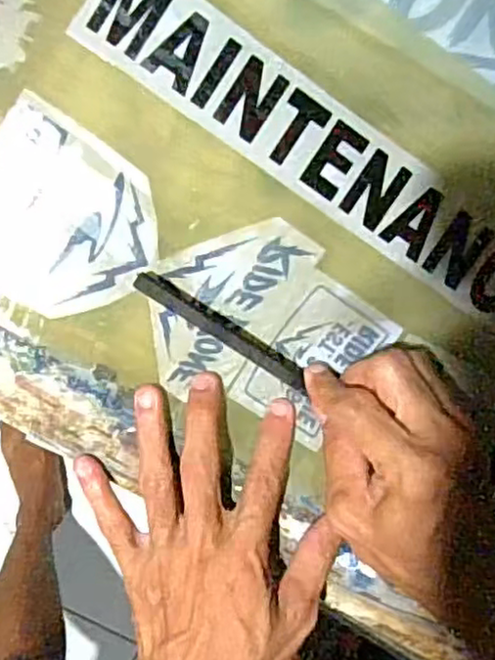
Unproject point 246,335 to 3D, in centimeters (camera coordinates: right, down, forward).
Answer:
(-0.1, 0.4, 35.5)

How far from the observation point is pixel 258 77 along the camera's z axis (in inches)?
13.32

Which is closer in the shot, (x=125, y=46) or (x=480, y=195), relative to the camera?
(x=125, y=46)

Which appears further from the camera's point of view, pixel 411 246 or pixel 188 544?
pixel 411 246

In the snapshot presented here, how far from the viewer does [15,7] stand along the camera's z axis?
31.8 cm

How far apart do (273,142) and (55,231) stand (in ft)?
0.387

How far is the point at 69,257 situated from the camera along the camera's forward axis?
34.0 centimetres

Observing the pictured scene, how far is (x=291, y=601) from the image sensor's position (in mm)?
334

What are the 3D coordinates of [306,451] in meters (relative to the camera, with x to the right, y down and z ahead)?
(0.032, 0.067, 0.366)

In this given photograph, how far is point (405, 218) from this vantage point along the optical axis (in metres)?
0.358

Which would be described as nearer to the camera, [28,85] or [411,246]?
[28,85]

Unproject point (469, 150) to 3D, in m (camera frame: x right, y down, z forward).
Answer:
(0.113, -0.091, 0.356)

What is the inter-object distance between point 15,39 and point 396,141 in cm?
19.2

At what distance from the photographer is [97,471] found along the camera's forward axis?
1.120 feet

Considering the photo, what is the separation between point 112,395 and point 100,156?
0.393ft

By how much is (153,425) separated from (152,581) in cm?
7.7

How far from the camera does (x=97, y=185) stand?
1.103ft

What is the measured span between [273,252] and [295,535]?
0.152 m

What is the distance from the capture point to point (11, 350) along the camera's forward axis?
0.334 m

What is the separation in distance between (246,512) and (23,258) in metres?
0.169

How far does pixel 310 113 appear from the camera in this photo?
1.128 feet
